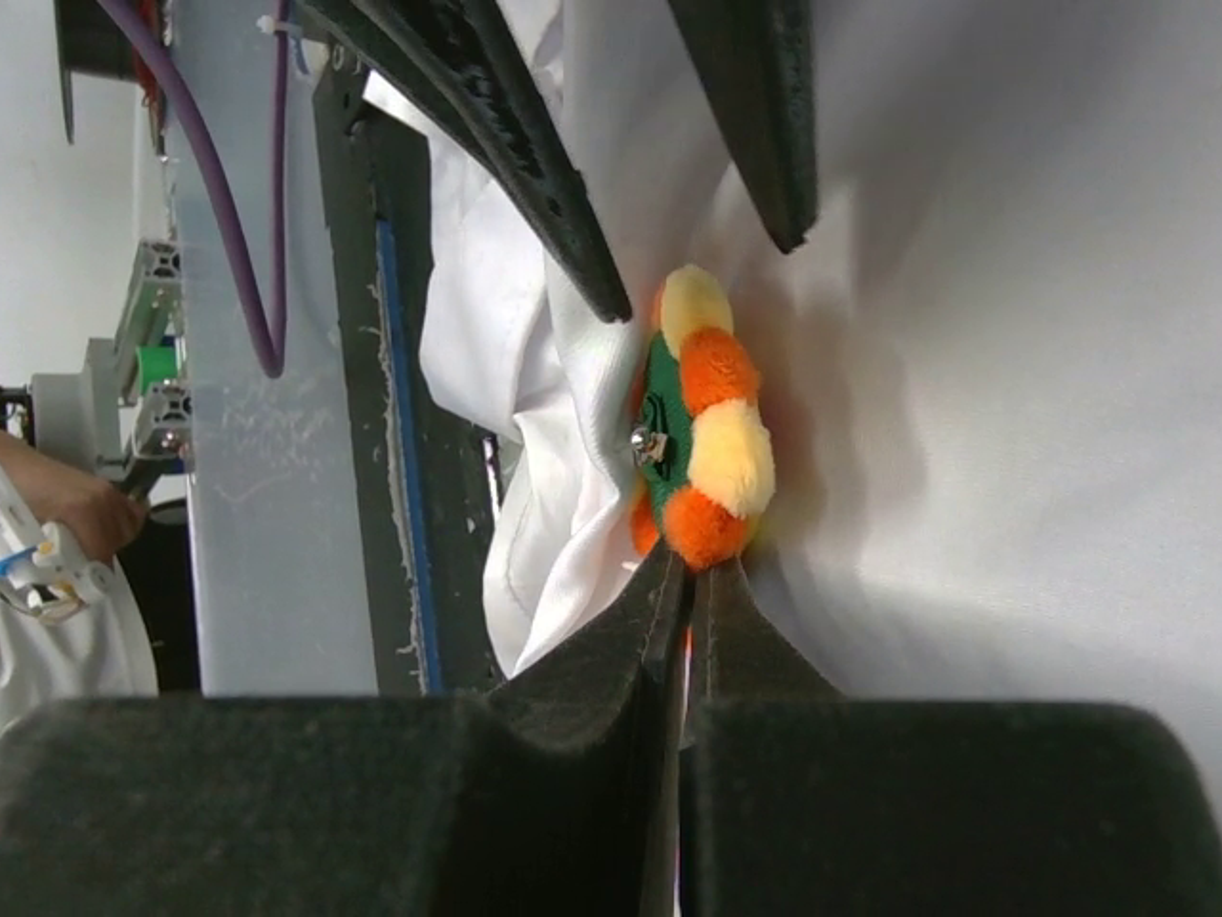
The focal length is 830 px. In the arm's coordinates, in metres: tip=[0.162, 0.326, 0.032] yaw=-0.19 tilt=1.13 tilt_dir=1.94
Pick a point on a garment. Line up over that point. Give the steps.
Garment: pixel (1131, 333)
Going straight down, the gripper lands at: (761, 551)
Gap right in the picture ≈ 0.070 m
Gap up in the picture ≈ 0.035 m
Picture right, in the arm's axes = (cos(yaw), sin(yaw)) = (cos(-0.19), sin(-0.19)) = (0.982, -0.189)
Picture up, in the arm's axes = (-sin(yaw), cos(yaw)) = (0.189, 0.982)
Move = gap right × picture right + gap up × picture up = 0.070 × (0.982, -0.189) + 0.035 × (0.189, 0.982) = (0.075, 0.021) m
New position = tip + move = (0.162, 0.326) + (0.075, 0.021) = (0.237, 0.347) m
Length of the move = √(0.075² + 0.021²) = 0.078 m
Already lined up (within 0.02 m)? 0.078 ≥ 0.02, so no
